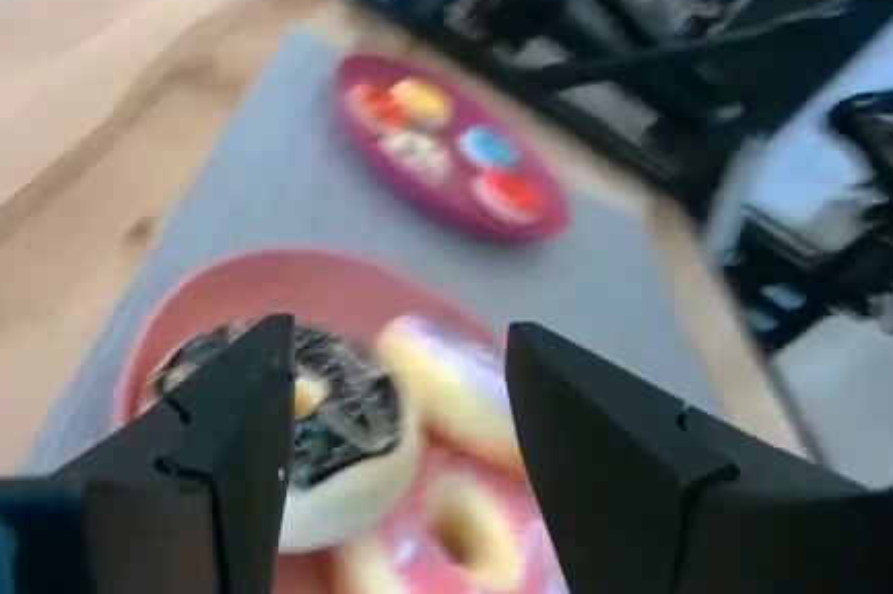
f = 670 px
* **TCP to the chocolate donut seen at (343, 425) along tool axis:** 5.4cm
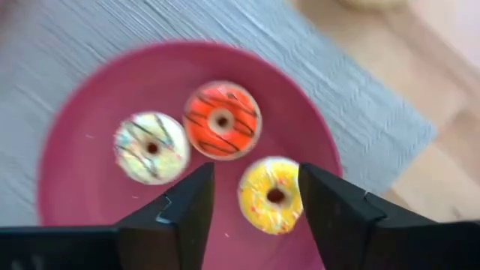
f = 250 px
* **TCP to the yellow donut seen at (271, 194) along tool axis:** 4.3cm
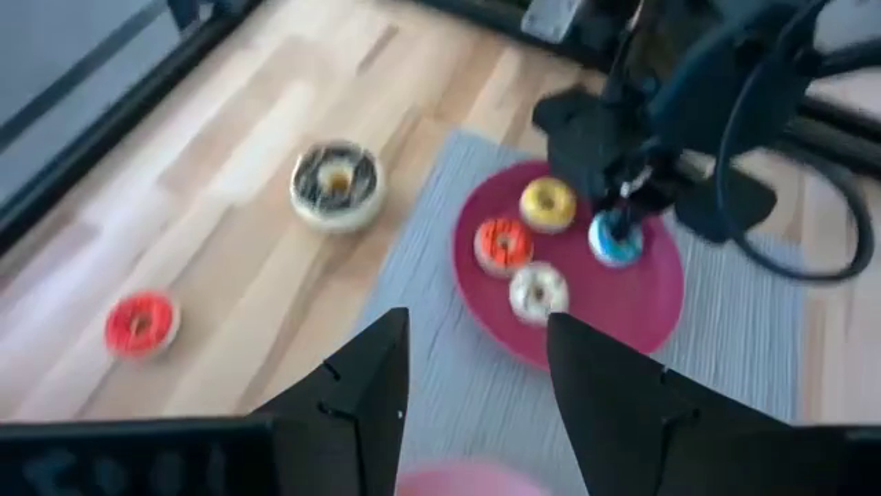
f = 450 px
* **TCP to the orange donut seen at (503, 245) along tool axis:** 26.1cm
